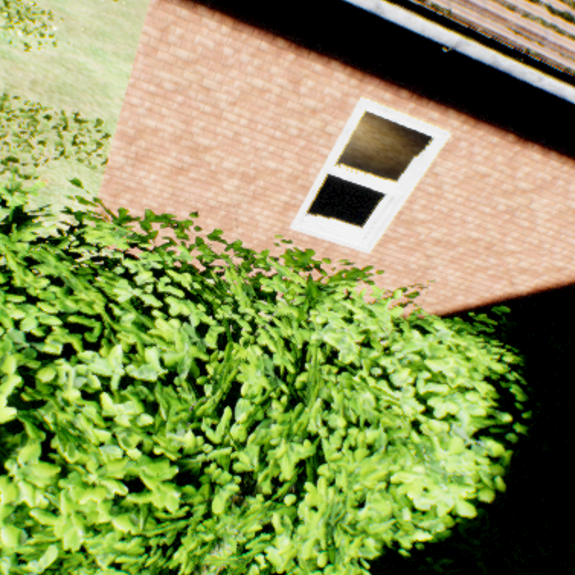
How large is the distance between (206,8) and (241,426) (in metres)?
3.55

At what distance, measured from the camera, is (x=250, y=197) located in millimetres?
5168

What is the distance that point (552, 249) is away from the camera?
619 centimetres

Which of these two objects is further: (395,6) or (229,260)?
(395,6)

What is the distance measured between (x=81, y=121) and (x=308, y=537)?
7.18 metres

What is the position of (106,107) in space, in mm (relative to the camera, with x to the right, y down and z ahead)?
(-3175, -3151, 7963)

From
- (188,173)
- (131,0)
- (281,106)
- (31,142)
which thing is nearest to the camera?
(281,106)

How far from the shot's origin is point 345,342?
2447mm

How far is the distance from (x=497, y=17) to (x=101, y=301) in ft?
13.7

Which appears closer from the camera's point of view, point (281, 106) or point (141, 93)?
point (141, 93)

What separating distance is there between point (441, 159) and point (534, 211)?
1390 millimetres

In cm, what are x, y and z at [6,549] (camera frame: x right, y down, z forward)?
(-112, 104, 192)

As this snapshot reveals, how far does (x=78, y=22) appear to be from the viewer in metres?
10.7

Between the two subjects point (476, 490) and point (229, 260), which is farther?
point (229, 260)

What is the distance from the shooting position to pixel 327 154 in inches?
195

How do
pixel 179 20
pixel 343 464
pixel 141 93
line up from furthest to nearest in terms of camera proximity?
1. pixel 141 93
2. pixel 179 20
3. pixel 343 464

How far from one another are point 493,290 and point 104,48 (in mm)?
9256

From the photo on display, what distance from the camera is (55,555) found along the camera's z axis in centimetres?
207

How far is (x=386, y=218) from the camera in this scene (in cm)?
560

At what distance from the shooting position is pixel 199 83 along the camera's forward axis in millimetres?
4293

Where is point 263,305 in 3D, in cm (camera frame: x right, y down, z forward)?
(-13, 8, 240)

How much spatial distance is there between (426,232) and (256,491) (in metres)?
3.38

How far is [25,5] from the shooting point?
9899 mm
